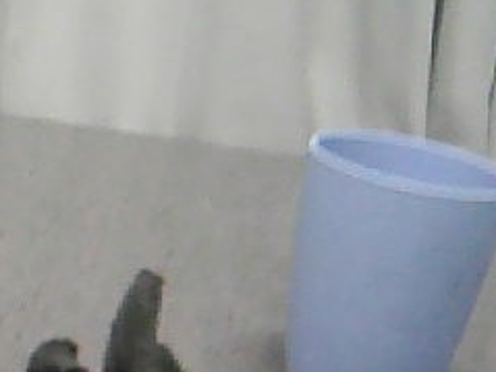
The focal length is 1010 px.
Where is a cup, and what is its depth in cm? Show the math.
Position in the image: (399, 219)
Edges: (295, 251), (468, 317)
Apparent size = sqrt((468 - 295)^2 + (317 - 251)^2) = 185 px
Actual size ≈ 6.8 cm
Depth = focal length * actual size / apparent size = 1010 * 6.8 / 185 = 37.1 cm
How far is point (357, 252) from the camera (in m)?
0.375
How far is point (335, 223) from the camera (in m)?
0.380
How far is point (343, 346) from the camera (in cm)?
38.9
